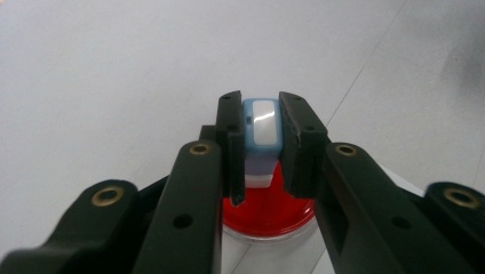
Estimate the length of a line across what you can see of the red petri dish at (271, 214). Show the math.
True size ≈ 2.8 cm
Edges: (253, 188), (284, 235)
Size in pixels = √((284 − 253)² + (235 − 188)²) = 56 px
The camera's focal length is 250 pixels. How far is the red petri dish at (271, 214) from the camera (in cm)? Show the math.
Depth = focal length × true size ÷ size in pixels = 250 × 2.8 ÷ 56 = 12.5 cm
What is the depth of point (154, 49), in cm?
19.8
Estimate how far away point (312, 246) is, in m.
0.134
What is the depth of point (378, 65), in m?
0.194
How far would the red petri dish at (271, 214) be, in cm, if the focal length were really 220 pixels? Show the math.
Depth = focal length × true size ÷ size in pixels = 220 × 2.8 ÷ 56 = 11.0 cm
